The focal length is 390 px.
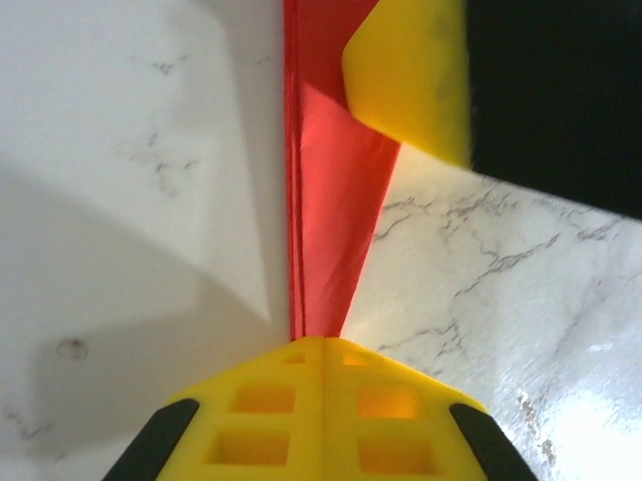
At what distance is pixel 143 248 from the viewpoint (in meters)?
0.076

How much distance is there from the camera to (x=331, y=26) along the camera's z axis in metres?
0.088

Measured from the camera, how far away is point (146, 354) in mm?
78

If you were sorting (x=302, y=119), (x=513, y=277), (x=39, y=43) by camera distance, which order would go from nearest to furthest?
(x=39, y=43), (x=302, y=119), (x=513, y=277)

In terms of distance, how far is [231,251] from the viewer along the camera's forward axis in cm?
8.4

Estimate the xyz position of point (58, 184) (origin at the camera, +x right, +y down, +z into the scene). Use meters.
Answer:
(-0.047, -0.010, 0.070)

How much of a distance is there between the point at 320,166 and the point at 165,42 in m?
0.040

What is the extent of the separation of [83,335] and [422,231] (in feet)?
0.266

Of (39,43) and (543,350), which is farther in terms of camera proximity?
(543,350)

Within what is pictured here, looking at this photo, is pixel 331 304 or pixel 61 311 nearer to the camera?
pixel 61 311

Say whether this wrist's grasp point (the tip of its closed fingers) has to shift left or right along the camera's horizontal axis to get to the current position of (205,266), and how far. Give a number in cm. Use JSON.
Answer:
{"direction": "left", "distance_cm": 2.5}

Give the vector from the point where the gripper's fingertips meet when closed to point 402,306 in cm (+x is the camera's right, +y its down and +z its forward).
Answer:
(2.1, -1.2, 0.9)

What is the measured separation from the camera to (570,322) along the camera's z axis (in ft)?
0.443

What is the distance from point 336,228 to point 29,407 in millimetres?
69

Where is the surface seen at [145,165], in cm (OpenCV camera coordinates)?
(-3.4, -1.4, 7.5)

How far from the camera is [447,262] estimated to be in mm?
109

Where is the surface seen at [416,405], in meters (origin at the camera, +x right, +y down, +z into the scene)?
(0.016, 0.027, 0.064)

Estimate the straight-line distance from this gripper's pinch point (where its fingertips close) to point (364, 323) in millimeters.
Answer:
14

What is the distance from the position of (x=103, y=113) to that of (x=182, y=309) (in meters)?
0.040

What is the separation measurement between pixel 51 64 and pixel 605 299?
0.582ft

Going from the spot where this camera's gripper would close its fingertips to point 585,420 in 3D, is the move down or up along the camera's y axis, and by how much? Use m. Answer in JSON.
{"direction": "down", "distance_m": 0.037}

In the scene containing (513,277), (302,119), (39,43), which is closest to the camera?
(39,43)

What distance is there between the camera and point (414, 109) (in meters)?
0.067

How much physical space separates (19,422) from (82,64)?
0.065m

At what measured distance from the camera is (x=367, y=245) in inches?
3.81

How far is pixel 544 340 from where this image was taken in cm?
13.0

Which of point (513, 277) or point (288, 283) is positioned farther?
point (513, 277)
